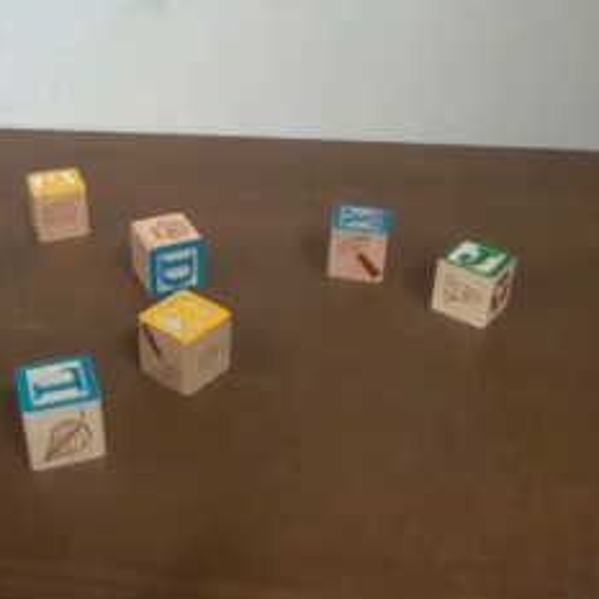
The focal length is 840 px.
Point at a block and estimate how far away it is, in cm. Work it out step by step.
Location: (60, 389)
Edges: (53, 361), (70, 463)
Size in the image = √((70 − 53)² + (463 − 361)²) = 103 px
Physical size ≈ 4.1 cm
Depth = focal length × physical size / size in the image = 840 × 4.1 / 103 = 33.4 cm
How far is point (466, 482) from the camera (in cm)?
33.0
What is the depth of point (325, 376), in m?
0.387
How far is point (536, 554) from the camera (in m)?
0.301
